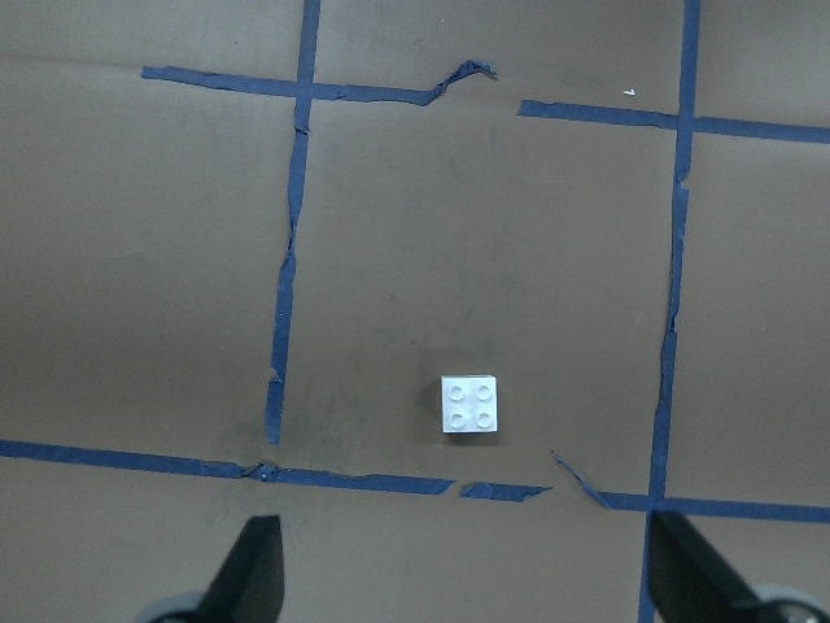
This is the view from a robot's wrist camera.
> Figure out whether the white block seen at <468, 396> lies left or right of the hand.
right
> what's the forward distance to the white block seen at <468, 396> from the fingertips along the gripper's axis
I need it in cm.
18.9
